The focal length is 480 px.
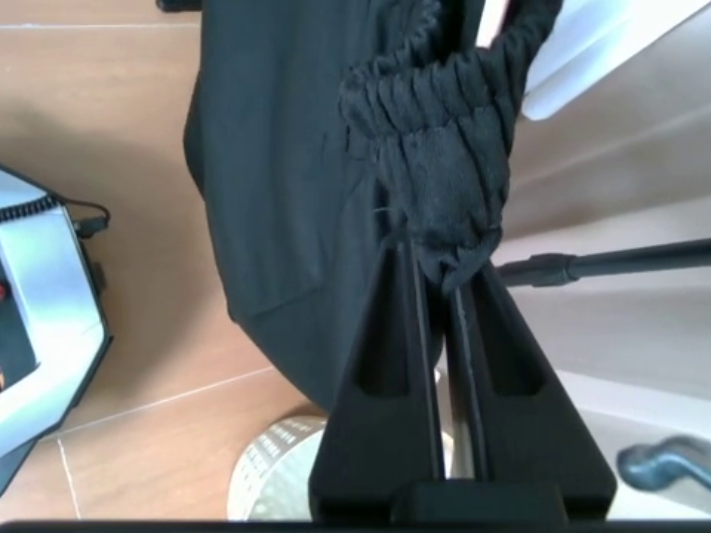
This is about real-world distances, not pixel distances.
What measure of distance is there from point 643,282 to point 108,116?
1.071 metres

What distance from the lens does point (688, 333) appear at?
1.992 feet

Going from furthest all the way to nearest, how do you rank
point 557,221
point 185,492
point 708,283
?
point 185,492 > point 557,221 > point 708,283

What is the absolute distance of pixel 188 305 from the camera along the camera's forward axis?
3.562 ft

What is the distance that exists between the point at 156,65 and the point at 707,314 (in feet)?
3.776

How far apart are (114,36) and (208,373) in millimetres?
761

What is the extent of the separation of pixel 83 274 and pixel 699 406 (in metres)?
0.956

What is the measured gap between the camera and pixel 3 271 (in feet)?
2.551

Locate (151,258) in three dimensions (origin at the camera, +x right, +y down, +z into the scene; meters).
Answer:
(-0.434, -0.018, 1.060)

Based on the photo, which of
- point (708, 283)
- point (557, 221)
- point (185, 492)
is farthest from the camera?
point (185, 492)

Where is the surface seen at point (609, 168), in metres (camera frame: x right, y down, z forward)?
(0.358, -0.139, 0.641)

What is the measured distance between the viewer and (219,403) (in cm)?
109.9

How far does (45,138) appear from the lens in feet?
3.260

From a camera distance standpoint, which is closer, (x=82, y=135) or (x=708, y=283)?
(x=708, y=283)

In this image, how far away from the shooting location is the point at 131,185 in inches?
41.37

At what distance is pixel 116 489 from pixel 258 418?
0.310 metres

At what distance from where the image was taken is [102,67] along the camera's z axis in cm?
104.7

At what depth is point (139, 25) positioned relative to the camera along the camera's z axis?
1083mm

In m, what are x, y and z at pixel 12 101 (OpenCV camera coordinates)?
(-0.668, -0.323, 0.979)

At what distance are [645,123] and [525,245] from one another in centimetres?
32.1

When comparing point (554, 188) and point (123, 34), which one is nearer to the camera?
point (554, 188)

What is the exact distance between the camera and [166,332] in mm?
1062

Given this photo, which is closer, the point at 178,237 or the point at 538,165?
the point at 538,165
